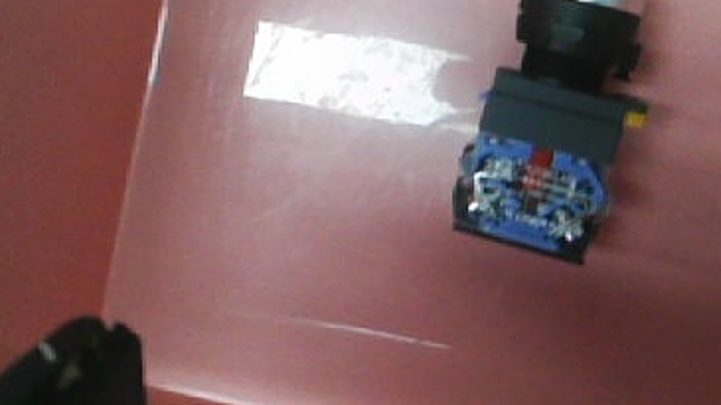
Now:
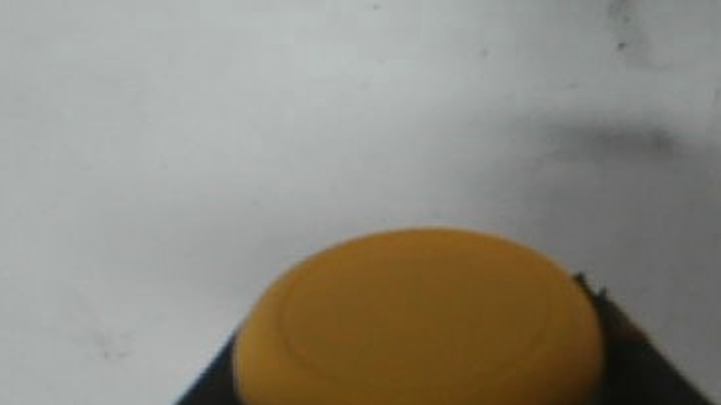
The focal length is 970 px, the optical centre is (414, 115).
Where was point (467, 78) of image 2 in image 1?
out of view
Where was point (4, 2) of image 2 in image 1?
out of view
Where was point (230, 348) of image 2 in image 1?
on the gripper
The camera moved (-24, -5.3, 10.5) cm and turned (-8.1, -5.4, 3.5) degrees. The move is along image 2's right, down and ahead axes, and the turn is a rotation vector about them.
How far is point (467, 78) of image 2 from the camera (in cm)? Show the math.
In image 1: out of view, so can't triangulate
Depth by eye: about 19.7 cm
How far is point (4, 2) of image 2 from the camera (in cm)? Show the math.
In image 1: out of view, so can't triangulate
Depth by eye: about 21.2 cm
